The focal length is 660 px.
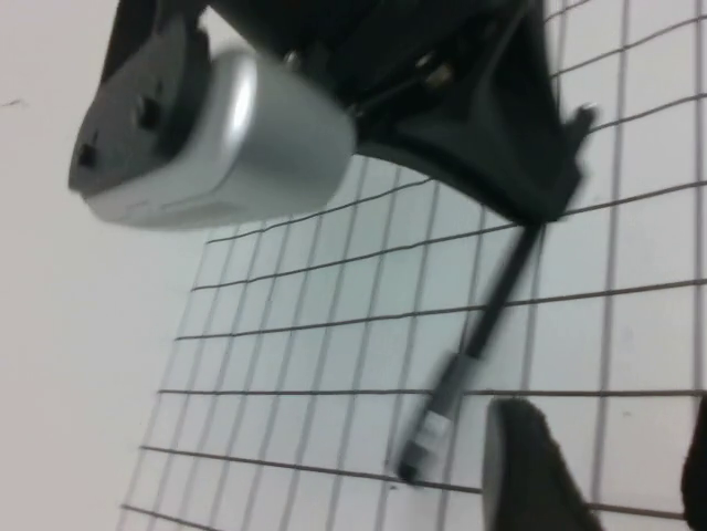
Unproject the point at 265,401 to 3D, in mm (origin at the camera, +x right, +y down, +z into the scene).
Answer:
(-58, 87, 462)

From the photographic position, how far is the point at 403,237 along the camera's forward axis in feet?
1.404

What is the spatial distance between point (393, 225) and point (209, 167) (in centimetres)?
33.0

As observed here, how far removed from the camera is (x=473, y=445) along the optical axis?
1.069 feet

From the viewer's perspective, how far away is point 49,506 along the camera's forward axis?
1.639 feet

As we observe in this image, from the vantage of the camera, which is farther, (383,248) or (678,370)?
(383,248)

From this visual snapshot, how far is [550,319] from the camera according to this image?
32.4 centimetres

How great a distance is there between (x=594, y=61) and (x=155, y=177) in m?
0.321

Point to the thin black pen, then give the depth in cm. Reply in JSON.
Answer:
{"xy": [497, 293], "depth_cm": 35.2}

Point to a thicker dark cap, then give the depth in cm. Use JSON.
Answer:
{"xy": [413, 460], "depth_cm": 34.8}

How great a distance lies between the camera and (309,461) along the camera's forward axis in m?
0.404

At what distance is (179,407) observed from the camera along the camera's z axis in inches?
21.23

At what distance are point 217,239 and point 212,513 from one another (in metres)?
0.260

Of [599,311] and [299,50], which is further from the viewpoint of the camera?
[599,311]

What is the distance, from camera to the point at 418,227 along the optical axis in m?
0.423

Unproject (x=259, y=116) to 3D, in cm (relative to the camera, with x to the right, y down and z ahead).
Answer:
(-1.6, -2.8, 11.7)

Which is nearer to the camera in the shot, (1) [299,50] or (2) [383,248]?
(1) [299,50]

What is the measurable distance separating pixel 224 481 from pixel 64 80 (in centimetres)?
34.0

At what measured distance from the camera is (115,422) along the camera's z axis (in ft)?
1.784
